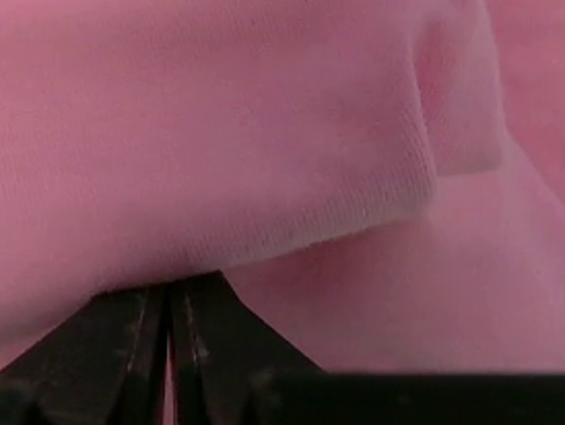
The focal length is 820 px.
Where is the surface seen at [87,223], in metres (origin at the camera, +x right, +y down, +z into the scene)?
(-0.027, 0.002, 0.110)

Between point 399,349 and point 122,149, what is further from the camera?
point 399,349

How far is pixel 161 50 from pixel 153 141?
13mm

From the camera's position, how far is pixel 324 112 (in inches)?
4.61

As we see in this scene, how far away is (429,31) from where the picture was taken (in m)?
0.124

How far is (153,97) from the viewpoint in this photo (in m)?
0.113

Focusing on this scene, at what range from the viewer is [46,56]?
0.367 ft

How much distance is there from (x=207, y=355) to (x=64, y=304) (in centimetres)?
3.0

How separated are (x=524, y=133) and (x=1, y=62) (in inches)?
4.44

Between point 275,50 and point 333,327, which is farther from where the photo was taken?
point 333,327

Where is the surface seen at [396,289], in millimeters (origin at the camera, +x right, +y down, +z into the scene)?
(21, 14, 161)

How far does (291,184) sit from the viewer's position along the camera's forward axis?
11.6cm

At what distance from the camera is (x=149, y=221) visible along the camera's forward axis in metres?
0.111

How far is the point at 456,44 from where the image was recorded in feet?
0.424

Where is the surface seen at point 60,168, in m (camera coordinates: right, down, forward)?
(-0.031, -0.006, 0.111)

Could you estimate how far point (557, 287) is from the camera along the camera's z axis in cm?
17.4

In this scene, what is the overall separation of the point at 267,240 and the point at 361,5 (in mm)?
37

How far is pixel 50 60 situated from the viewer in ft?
0.367

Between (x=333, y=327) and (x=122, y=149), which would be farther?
(x=333, y=327)

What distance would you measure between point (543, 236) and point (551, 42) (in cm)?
4.0

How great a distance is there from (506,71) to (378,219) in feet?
0.226
